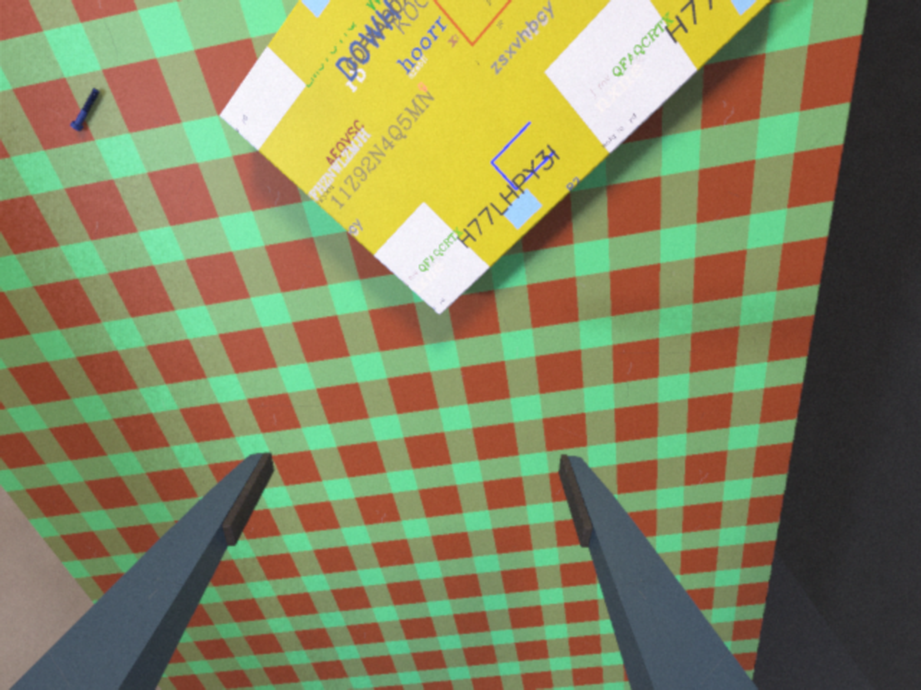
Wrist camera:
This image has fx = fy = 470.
end effector lateral offset to pixel (389, 259) = Left: 19mm
end effector lateral offset to the bolt = Left: 164mm
end effector lateral offset to the box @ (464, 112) = Right: 16mm
end effector lateral offset to pixel (235, 134) = Left: 96mm
